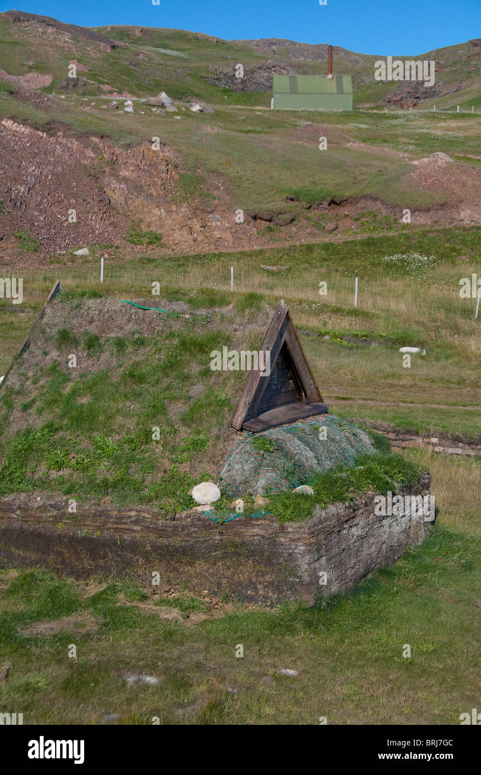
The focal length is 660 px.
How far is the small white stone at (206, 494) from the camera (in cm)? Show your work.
Edges: (191, 493), (220, 493)
True span ≈ 34.6 cm
Span in the image = 220 - 191 = 29 px
Depth = focal length · true span / span in the image = 660 · 34.6 / 29 = 787.4 cm
